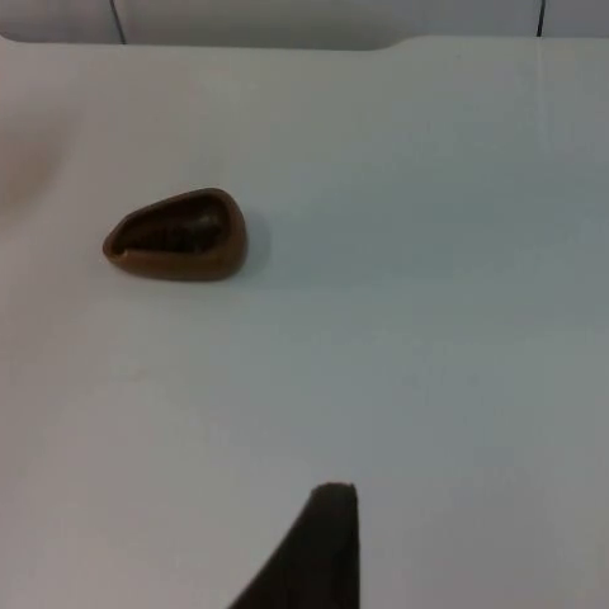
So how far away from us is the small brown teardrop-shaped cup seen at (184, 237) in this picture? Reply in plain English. The estimated depth of the small brown teardrop-shaped cup seen at (184, 237) from the camera is 21.0 inches.
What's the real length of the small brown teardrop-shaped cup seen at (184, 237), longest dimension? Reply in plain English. Judging from the image, the small brown teardrop-shaped cup seen at (184, 237) is about 3.6 inches long.
